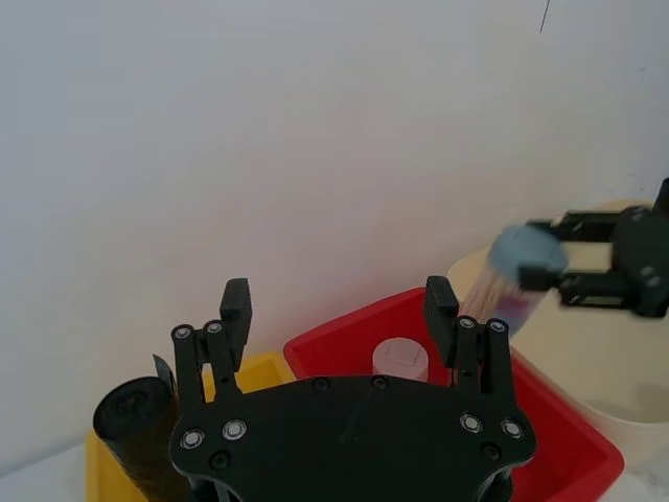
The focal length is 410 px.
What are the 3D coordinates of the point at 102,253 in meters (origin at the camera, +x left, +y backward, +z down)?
(0.202, -0.354, 0.008)

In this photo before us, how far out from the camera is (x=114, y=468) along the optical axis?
360 mm

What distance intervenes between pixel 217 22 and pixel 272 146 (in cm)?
10.5

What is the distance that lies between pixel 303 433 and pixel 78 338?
1.202 ft

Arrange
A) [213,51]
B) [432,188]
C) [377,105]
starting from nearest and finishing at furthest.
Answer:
[213,51] → [377,105] → [432,188]

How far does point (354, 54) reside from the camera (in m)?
0.356

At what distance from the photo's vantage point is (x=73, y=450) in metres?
0.434

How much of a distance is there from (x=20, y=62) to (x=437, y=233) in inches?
16.80

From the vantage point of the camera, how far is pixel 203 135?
0.340 m

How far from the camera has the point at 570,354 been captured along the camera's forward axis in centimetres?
48.6

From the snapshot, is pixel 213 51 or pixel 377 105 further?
pixel 377 105

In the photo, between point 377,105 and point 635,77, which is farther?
point 635,77

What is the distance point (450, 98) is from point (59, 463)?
552 millimetres

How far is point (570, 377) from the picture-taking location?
1.502 feet

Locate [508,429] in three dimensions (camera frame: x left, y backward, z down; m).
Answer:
(-0.043, -0.102, 0.046)

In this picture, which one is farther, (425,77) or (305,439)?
(425,77)

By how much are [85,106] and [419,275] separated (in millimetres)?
399

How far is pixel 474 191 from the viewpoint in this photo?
0.503 metres

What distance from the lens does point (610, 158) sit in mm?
588

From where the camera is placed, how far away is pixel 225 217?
38.3cm

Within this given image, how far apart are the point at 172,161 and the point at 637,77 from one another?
0.579 m

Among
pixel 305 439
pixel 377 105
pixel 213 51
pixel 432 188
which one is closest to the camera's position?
pixel 305 439

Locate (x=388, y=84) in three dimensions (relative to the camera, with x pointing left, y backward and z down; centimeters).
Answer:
(-4.9, -38.4, -15.0)
